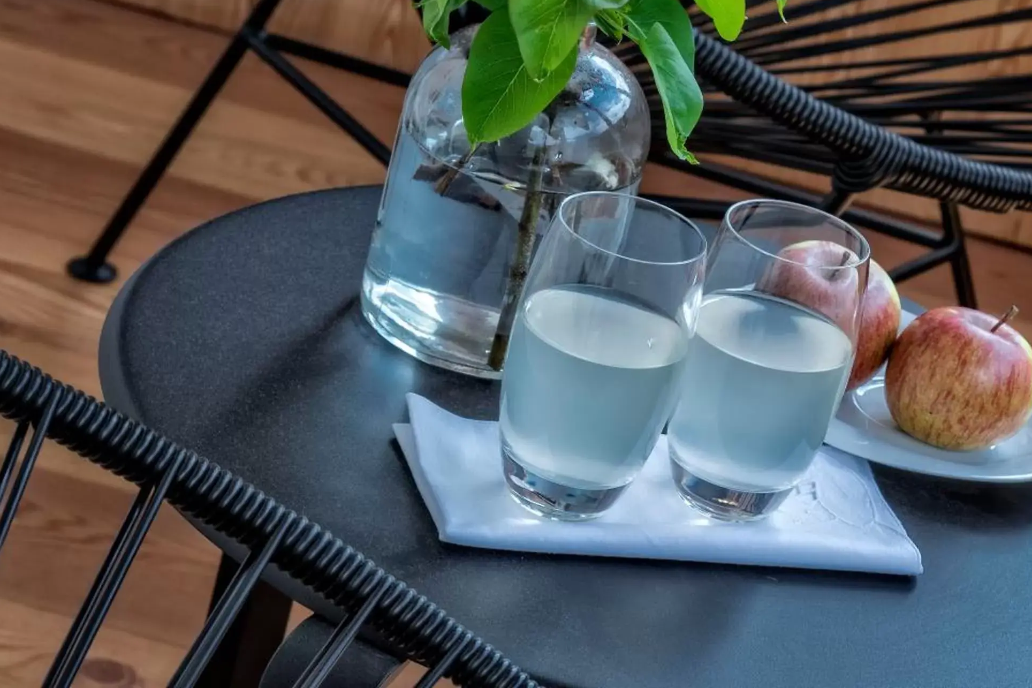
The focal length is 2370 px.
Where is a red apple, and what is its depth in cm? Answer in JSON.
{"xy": [962, 378], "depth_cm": 103.9}
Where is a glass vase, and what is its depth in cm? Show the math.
Pixel: (488, 200)
Edge pixels: (382, 335), (607, 50)
Span in pixels = sqrt((607 - 382)^2 + (335 - 50)^2) = 363 px
Real span ≈ 15.3 cm
Depth = focal length * real span / span in pixels = 2370 * 15.3 / 363 = 99.9 cm
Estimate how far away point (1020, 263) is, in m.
2.369
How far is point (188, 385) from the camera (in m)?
0.963
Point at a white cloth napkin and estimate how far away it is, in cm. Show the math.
Pixel: (653, 510)
Edge pixels: (412, 471), (913, 544)
Span in pixels = sqrt((913 - 412)^2 + (544 - 471)^2) = 506 px
Real span ≈ 20.1 cm
Depth = focal length * real span / span in pixels = 2370 * 20.1 / 506 = 94.1 cm
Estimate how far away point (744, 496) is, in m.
0.946
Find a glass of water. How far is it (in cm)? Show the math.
Pixel: (599, 349)
Edge pixels: (554, 516), (640, 198)
Span in pixels = sqrt((640 - 554)^2 + (516 - 198)^2) = 329 px
Real span ≈ 12.4 cm
Depth = focal length * real span / span in pixels = 2370 * 12.4 / 329 = 89.3 cm
